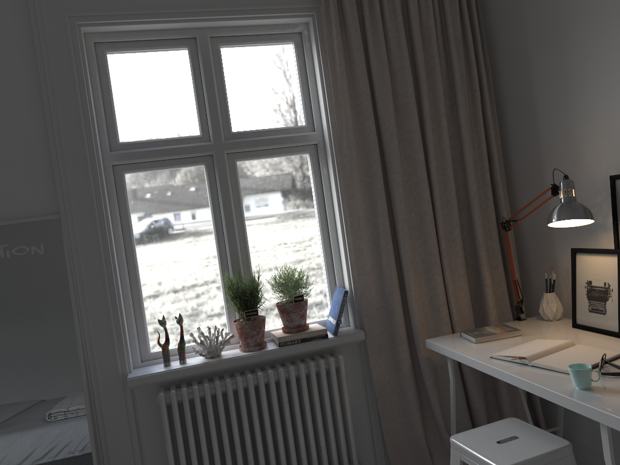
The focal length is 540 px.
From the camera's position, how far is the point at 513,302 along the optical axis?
2690 millimetres

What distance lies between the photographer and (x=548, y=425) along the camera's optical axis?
2733 mm

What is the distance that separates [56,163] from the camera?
2274 mm

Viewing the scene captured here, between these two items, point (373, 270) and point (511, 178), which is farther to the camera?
point (511, 178)

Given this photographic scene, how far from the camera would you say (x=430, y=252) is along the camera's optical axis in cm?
258

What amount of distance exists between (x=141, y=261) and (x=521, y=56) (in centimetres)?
203

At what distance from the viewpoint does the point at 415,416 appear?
254 centimetres

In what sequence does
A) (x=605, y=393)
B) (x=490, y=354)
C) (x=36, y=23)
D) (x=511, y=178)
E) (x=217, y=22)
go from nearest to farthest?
(x=605, y=393)
(x=490, y=354)
(x=36, y=23)
(x=217, y=22)
(x=511, y=178)

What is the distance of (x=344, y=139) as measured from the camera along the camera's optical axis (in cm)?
251

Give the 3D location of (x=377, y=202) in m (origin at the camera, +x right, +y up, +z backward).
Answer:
(0.32, 0.13, -2.53)

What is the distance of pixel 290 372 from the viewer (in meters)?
2.41

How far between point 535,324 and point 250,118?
1.64m

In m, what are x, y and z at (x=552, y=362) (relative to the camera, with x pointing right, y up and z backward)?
(0.82, -0.45, -1.81)

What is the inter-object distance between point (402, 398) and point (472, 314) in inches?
20.9

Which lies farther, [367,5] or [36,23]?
[367,5]

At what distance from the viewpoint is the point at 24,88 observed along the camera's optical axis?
89.5 inches

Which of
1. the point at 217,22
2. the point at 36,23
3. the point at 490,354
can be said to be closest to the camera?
the point at 490,354

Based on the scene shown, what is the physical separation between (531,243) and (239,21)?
5.81ft

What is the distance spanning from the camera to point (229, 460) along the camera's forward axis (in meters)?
2.34

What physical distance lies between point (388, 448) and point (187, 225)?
1439mm

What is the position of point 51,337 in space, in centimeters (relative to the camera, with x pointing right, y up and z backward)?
(-108, -45, -224)

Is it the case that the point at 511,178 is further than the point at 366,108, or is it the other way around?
the point at 511,178

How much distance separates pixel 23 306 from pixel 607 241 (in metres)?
2.42
